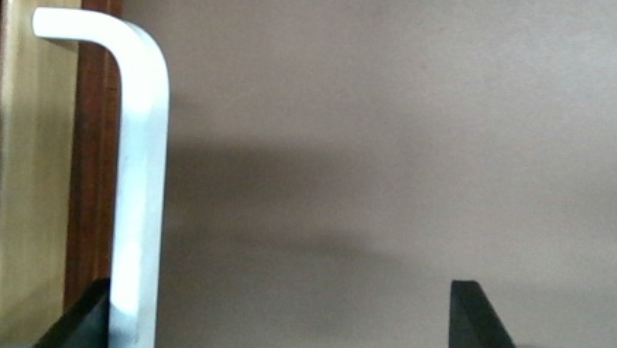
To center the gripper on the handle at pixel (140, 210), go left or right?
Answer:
Left
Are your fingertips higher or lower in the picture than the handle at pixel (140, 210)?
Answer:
Lower
